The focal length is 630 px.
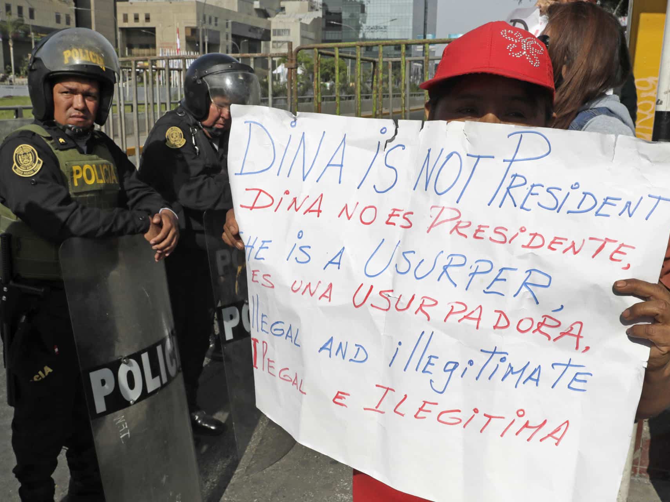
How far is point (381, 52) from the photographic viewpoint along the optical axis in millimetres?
5148

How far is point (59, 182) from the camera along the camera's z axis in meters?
2.35

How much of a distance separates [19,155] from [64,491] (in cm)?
158

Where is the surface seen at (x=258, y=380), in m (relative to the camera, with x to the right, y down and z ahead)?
(-0.21, 0.35, 1.71)

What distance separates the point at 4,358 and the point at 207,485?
3.54ft

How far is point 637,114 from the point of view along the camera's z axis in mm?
4210

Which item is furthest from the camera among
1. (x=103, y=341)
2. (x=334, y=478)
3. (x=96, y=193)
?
(x=334, y=478)

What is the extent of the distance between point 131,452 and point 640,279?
1762 mm

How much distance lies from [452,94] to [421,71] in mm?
5830

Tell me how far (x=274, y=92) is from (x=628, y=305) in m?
8.83

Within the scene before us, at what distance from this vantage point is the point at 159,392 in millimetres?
2287

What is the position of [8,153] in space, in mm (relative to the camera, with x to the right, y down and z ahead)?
(-1177, -350, 2307)

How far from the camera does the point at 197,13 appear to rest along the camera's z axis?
76.9 metres

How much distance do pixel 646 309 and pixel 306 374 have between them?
2.58 ft

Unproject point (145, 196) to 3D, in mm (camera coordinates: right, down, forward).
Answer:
(-814, -233, 2733)

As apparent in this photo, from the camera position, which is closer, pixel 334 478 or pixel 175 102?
pixel 334 478

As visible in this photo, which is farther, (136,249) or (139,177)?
(139,177)

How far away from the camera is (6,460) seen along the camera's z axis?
10.2ft

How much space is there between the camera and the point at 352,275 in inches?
57.3

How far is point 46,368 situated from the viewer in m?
2.38

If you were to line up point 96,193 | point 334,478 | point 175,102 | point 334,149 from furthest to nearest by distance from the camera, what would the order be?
point 175,102 > point 334,478 > point 96,193 > point 334,149

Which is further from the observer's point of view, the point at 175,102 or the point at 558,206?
the point at 175,102

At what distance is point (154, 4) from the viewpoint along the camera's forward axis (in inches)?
3082
